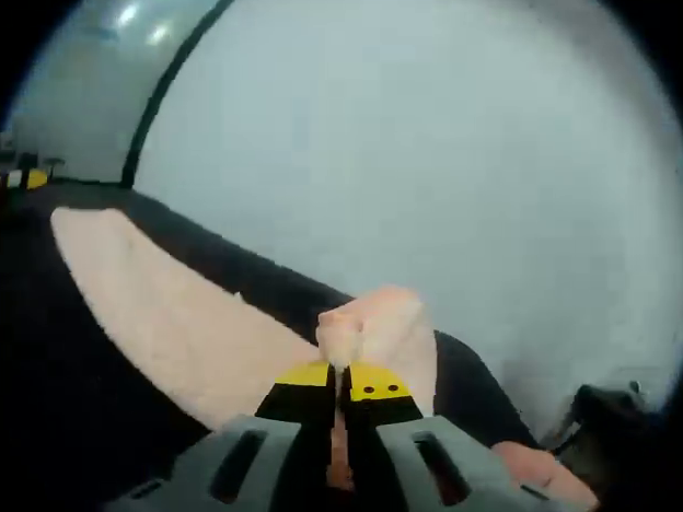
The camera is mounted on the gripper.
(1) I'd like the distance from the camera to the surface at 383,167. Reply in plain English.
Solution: Depth: 48.0 centimetres.
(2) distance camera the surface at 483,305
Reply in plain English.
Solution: Maybe 47.4 centimetres.
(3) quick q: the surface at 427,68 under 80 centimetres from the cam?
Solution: Yes.
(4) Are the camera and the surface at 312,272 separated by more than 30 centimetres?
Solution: Yes.
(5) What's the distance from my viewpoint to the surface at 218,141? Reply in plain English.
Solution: Its depth is about 53.4 centimetres.
